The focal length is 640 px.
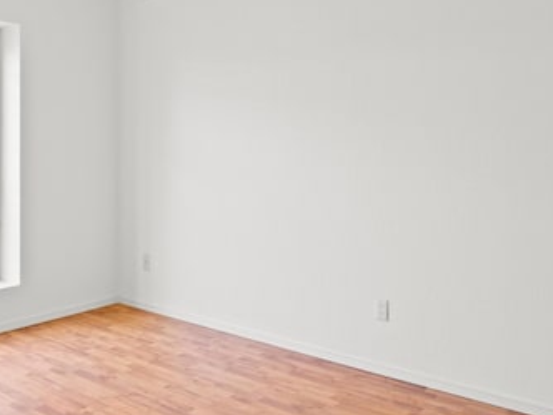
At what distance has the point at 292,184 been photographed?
4131 millimetres

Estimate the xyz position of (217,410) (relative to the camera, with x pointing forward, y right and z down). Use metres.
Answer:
(3.27, -0.30, 1.01)

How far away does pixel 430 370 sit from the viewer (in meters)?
3.68

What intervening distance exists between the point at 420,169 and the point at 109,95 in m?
2.64

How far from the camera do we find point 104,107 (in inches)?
195

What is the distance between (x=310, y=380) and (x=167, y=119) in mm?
2198

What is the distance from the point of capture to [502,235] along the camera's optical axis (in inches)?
133

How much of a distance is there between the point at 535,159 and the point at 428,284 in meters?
0.88

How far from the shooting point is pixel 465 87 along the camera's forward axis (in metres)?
3.42

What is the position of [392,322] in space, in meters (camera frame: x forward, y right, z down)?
(3.80, 0.65, 0.65)

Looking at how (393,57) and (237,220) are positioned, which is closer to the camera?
(393,57)

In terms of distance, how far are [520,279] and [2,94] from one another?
3.59 metres

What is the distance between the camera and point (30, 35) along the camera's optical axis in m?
4.37

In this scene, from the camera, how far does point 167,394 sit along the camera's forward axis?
3450 mm

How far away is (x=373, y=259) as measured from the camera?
3825 millimetres

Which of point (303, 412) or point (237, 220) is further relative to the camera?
point (237, 220)

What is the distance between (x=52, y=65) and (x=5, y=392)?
2.34 metres

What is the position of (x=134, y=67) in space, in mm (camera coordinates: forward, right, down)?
(4932, -1137, -1115)

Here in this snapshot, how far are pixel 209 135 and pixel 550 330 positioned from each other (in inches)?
96.9

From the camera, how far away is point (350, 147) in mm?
3856

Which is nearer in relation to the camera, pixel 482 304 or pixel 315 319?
pixel 482 304
